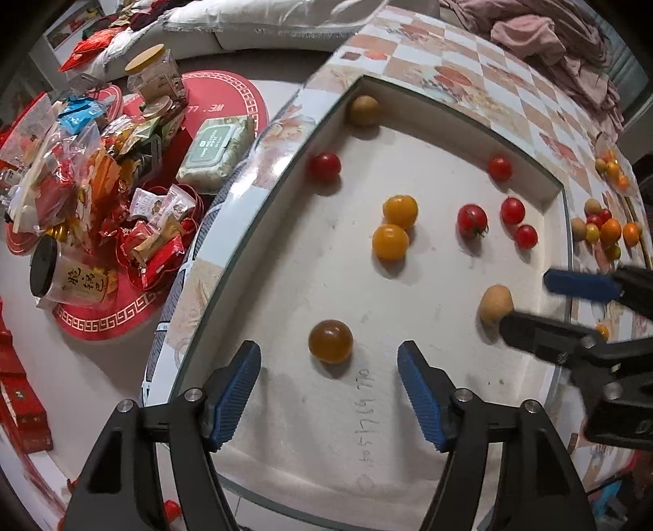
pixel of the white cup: Not in view.
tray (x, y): (449, 118)
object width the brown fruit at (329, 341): 23 millimeters.
